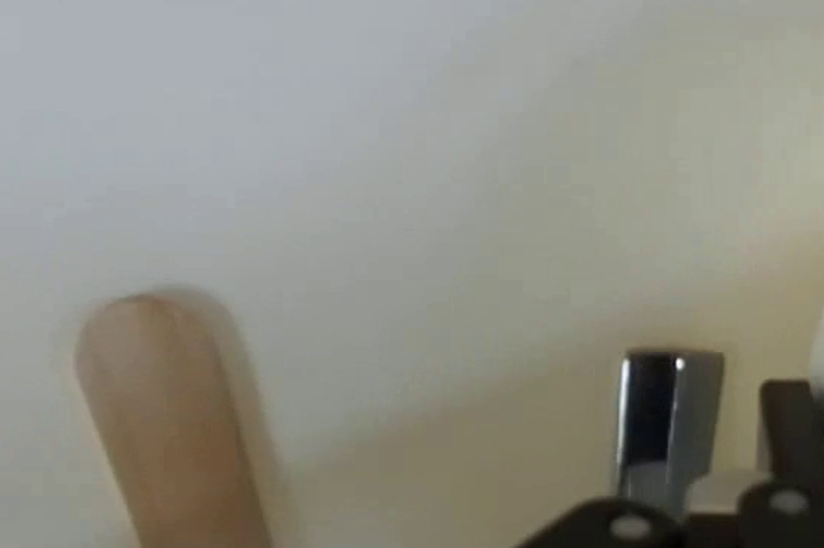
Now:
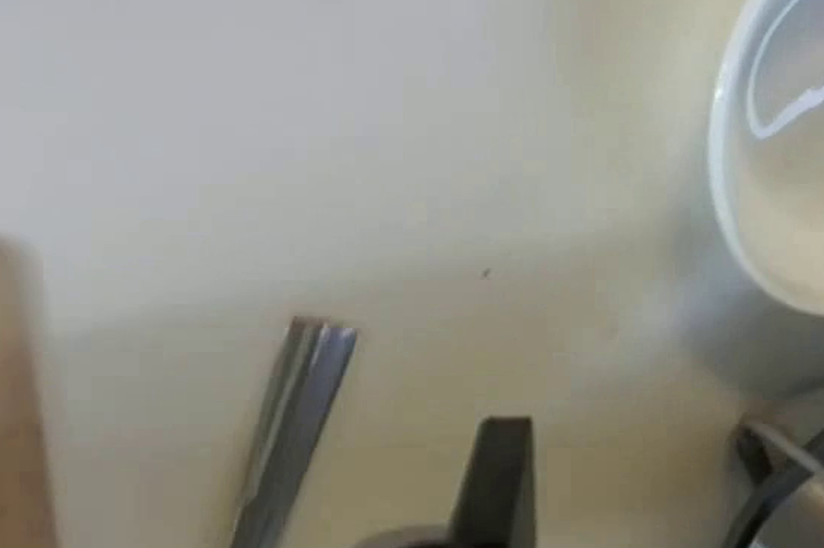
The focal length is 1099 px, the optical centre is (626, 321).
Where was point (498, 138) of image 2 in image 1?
out of view
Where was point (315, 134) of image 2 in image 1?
[624, 48]
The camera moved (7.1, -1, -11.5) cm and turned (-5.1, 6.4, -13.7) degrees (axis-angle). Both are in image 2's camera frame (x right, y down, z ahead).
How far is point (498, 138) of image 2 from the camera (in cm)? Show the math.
In image 1: out of view, so can't triangulate
Depth by eye ≈ 30.3 cm
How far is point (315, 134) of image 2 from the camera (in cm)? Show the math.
In image 1: (624, 48)
Lens distortion: small
Corrected for the turn = (624, 48) rotated by (5.1, -6.4, 13.7) degrees = (579, -66)
Shift in x = 579 - 315 = 264 px
Pixels from centre = 579 - 626 = -47 px
Depth = (focal length · move right - pixels from centre · move ahead) / shift = (1099 · 7.1 - (-47) · (-11.5)) / 264 = (7802.9 - 540.5) / 264 = 7262.4 / 264 = 27.5 cm
